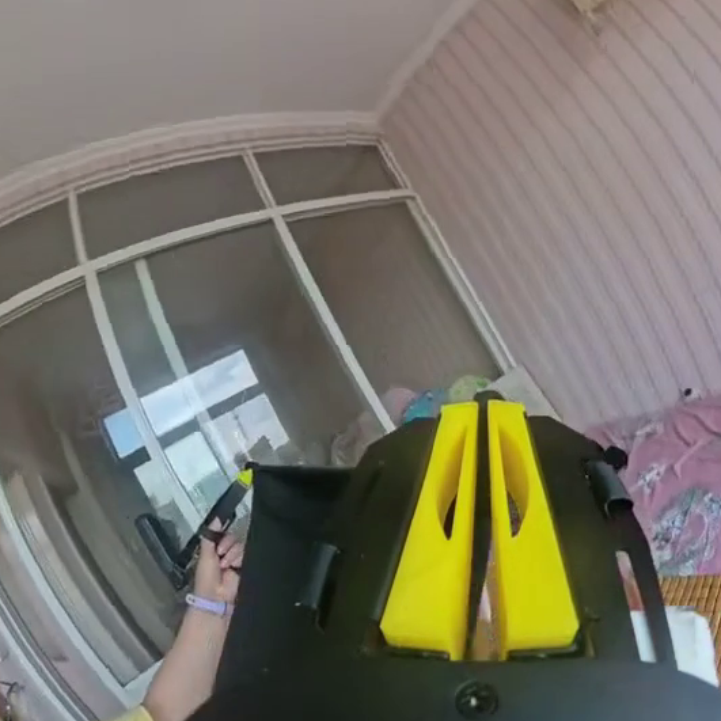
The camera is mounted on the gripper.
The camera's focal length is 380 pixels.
What's the camera depth reading for the spot at (421, 576)? roughly 0.06 m
How far from the camera would you say the spot at (437, 241) is? roughly 2.19 m
Checking: how far is the spot at (159, 255) from my camera right now? roughly 1.77 m
Length of the straight line joining the spot at (437, 241) and the spot at (219, 340)? roughly 1.32 m
